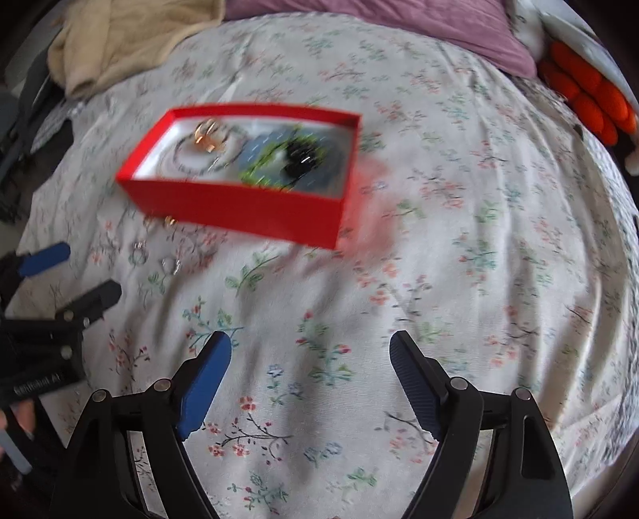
depth from camera for the point at (352, 90)
No need to be exact. -> 24 cm
depth from camera for the point at (187, 274)
No need to be exact. -> 17 cm
depth from camera for the point at (310, 337)
No need to be exact. -> 16 cm
depth from camera for the point at (513, 369)
No need to be exact. -> 13 cm
depth from camera for the point at (296, 243)
No need to be exact. -> 18 cm
depth from camera for the point at (320, 352)
No need to be exact. -> 15 cm
